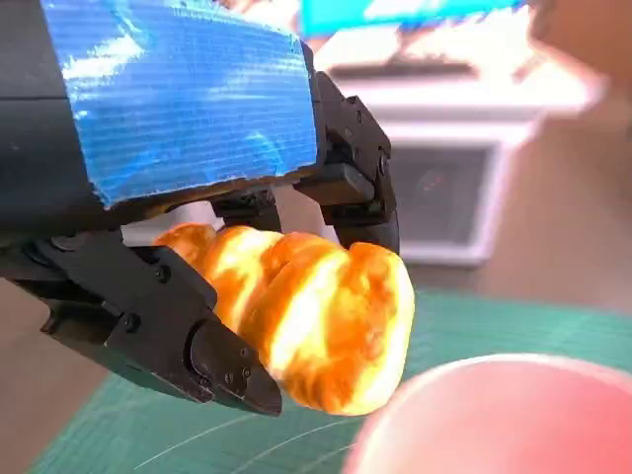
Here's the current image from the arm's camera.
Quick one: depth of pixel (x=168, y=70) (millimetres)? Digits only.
60
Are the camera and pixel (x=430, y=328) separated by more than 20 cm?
yes
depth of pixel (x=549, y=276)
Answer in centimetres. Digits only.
139.9
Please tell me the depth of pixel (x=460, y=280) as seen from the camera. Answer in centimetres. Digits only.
140.7
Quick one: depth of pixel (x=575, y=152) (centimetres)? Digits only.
229.1
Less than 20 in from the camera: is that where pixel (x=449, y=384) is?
yes
